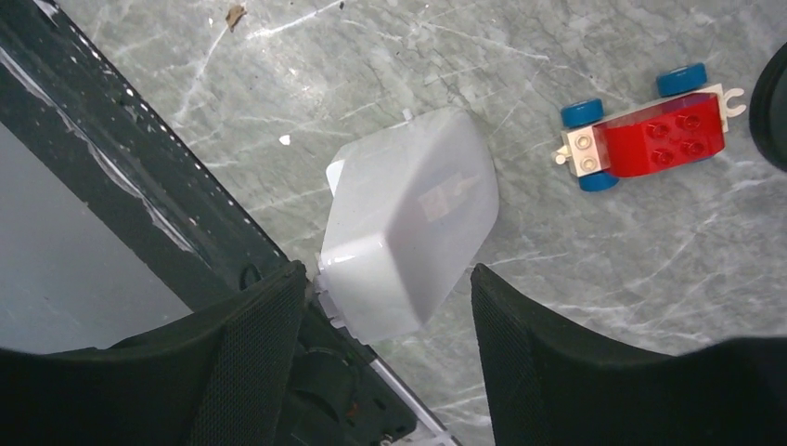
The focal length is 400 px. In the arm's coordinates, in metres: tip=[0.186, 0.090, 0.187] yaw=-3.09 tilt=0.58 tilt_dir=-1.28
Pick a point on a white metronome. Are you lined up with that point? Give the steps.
White metronome: pixel (409, 223)
Spot straight below the gripper: (385, 271)
Offset right in the picture: about 0.009 m
Offset up in the picture: about 0.017 m
Picture right, in the arm's axes = (cos(yaw), sin(yaw)) = (cos(-3.09), sin(-3.09)) = (-0.999, -0.052)
Picture up, in the arm's axes = (-sin(yaw), cos(yaw)) = (0.052, -0.999)
Move = offset right * picture right + offset up * picture up = 0.009 * (-0.999, -0.052) + 0.017 * (0.052, -0.999) = (-0.008, -0.017) m
Goal = tip + move = (0.186, 0.090) + (-0.008, -0.017) = (0.178, 0.073) m
Distance to move = sqrt((-0.008)^2 + (-0.017)^2) = 0.019 m
Lined up (within 0.02 m)? 0.019 < 0.02, so yes
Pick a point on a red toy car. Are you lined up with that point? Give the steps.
Red toy car: pixel (649, 138)
Spot straight below the gripper: (385, 271)
Offset right in the picture: about 0.132 m
Offset up in the picture: about 0.037 m
Picture right, in the arm's axes = (cos(yaw), sin(yaw)) = (cos(-3.09), sin(-3.09)) = (-0.999, -0.052)
Picture up, in the arm's axes = (-sin(yaw), cos(yaw)) = (0.052, -0.999)
Move = offset right * picture right + offset up * picture up = 0.132 * (-0.999, -0.052) + 0.037 * (0.052, -0.999) = (-0.130, -0.044) m
Goal = tip + move = (0.186, 0.090) + (-0.130, -0.044) = (0.056, 0.046) m
Distance to move = sqrt((-0.130)^2 + (-0.044)^2) = 0.137 m
Lined up (within 0.02 m)? 0.137 >= 0.02, so no
